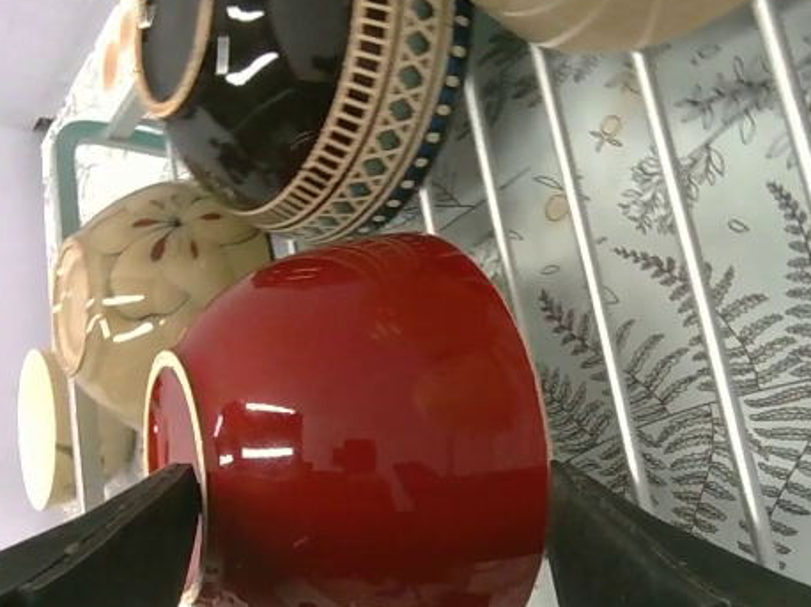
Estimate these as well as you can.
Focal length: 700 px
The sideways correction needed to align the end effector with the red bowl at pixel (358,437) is 2 millimeters left.
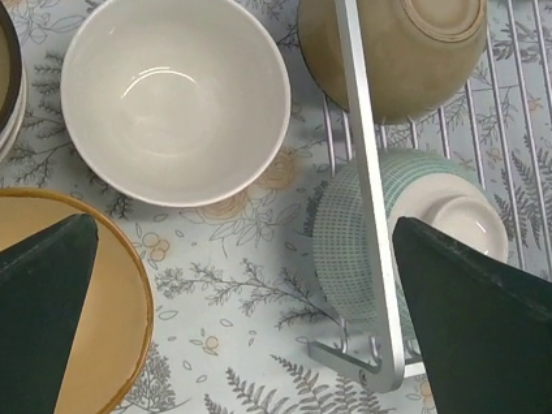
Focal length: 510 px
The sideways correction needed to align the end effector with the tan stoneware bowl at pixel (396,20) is 73 millimeters right.
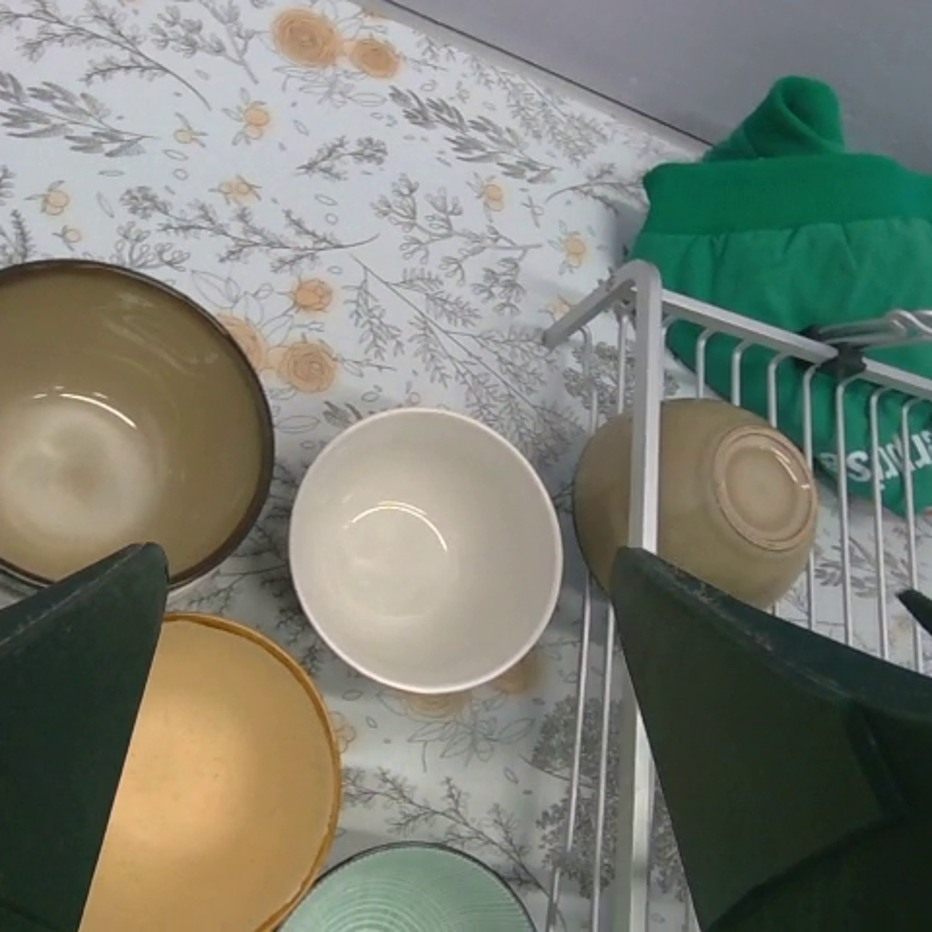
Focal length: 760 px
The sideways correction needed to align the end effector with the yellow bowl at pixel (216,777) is 71 millimeters left.
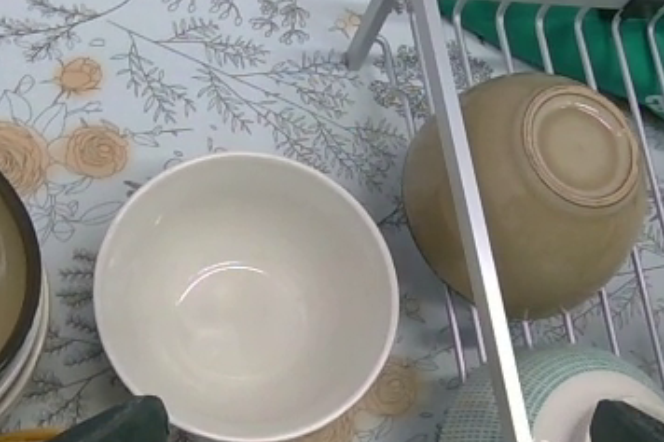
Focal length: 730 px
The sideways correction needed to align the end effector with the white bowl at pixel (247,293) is 62 millimeters left.
